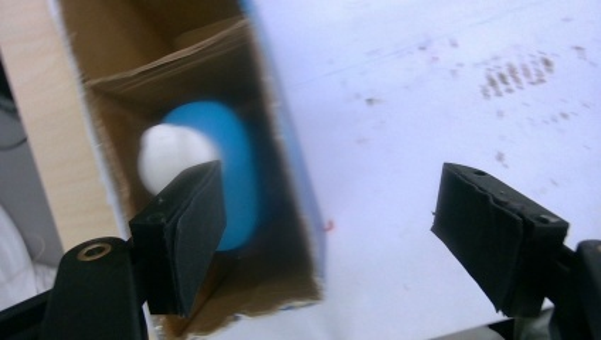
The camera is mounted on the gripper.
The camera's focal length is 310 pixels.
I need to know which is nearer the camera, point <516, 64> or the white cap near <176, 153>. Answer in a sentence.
Of point <516, 64> and the white cap near <176, 153>, the shallower in depth is the white cap near <176, 153>.
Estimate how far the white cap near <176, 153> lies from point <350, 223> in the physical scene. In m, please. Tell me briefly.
Straight-line distance, point <350, 223> to the white cap near <176, 153>: 0.227m.
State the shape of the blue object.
It is an elongated oval with rounded ends.
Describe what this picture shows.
A black two-jawed gripper hovers over a scuffed white surface beside an open cardboard box that holds a blurry blue item and a white one.
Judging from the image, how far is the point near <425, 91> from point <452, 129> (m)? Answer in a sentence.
The real-world distance between the point near <425, 91> and point <452, 129> is approximately 0.048m.
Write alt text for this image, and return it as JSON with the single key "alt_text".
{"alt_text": "Blurry view past black gripper jaws of an open cardboard box with a blue object and a white object inside, next to a marked white surface."}
